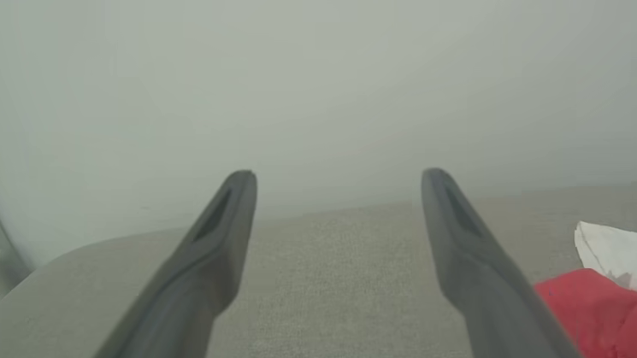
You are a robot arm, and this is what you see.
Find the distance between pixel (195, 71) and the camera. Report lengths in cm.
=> 62.8cm
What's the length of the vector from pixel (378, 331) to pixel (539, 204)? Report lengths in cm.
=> 24.2cm
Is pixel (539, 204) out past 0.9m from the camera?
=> No
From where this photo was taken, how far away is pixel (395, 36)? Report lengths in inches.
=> 22.6in
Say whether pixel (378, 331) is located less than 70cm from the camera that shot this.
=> Yes
